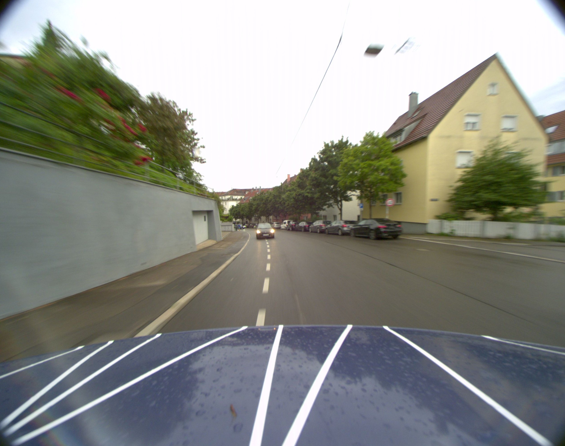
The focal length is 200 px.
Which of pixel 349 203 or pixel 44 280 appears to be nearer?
pixel 44 280

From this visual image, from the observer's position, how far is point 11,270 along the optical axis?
3305mm

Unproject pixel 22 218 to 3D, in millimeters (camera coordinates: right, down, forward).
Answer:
(-4540, -79, 3534)

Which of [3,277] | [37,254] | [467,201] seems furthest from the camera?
[467,201]

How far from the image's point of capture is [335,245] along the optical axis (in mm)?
11822

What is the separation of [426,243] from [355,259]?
6183 millimetres

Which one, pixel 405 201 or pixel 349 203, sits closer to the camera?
pixel 405 201

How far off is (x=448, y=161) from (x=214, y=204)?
18.2m

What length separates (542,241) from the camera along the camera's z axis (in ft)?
42.4

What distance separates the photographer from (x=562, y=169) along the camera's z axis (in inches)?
853

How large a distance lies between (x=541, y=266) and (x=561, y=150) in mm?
28705

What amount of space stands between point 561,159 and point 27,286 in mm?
38952

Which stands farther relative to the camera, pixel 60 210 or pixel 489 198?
pixel 489 198

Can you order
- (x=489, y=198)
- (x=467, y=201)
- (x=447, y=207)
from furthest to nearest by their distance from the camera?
(x=447, y=207)
(x=467, y=201)
(x=489, y=198)

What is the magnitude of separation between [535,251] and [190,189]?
703 inches

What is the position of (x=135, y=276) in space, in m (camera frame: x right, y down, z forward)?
(-4.34, 1.58, 5.97)

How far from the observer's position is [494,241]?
12.5 m

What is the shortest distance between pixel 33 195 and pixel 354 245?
39.1 ft

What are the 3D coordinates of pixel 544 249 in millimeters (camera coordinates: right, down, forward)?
(13158, 1324, 10312)

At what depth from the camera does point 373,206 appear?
2264cm

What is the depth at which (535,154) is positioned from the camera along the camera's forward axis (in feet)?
53.8

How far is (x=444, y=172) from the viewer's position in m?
15.5

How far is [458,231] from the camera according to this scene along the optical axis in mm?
13472
